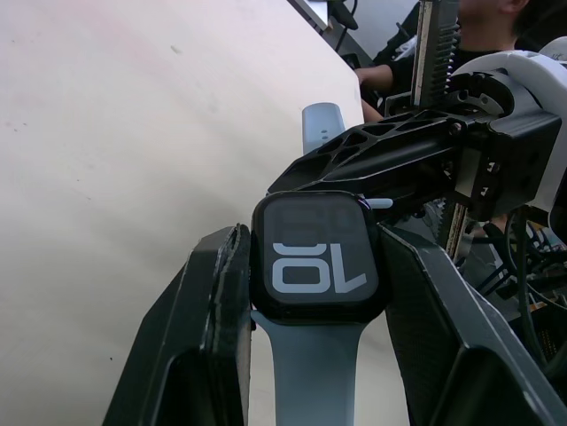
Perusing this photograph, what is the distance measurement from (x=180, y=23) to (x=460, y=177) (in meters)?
0.262

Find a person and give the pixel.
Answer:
(478, 19)

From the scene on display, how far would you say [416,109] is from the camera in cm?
14.2

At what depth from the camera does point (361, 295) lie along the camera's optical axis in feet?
0.271

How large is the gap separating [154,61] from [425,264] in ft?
0.777

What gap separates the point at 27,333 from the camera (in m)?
0.117

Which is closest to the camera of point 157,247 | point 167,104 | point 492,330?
point 492,330

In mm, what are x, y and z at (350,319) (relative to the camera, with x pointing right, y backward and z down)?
(16, -83, 25)

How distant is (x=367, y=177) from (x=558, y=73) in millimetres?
86

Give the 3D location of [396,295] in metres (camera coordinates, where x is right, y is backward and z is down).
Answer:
(0.027, -0.083, 0.019)

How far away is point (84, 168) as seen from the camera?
16.4 cm

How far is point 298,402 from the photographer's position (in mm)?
88

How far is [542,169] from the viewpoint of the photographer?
130mm

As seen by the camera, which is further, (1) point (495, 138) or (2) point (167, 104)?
(2) point (167, 104)

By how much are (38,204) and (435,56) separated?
16.7 cm

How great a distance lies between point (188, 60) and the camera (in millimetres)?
271

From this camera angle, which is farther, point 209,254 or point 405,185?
point 405,185

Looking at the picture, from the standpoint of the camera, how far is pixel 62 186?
5.99 inches
